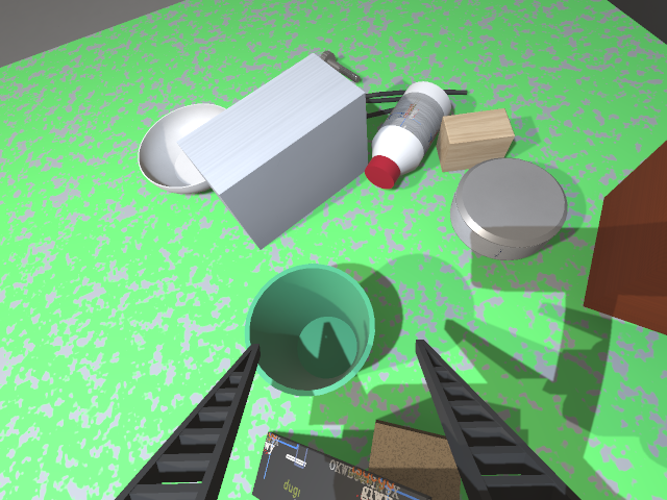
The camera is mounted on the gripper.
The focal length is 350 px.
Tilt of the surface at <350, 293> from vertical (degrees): 8
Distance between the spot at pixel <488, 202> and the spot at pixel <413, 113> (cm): 10.4
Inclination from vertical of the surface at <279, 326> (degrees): 8
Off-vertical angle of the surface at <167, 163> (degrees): 59
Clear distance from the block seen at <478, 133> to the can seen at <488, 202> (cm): 1.3
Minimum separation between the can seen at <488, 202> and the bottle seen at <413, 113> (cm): 4.1
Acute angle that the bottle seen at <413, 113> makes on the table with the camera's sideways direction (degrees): 58
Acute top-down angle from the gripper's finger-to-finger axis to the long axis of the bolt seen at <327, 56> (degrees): 48
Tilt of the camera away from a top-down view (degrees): 25
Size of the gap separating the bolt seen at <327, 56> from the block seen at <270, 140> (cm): 7.0
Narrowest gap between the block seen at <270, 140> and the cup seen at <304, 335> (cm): 7.1
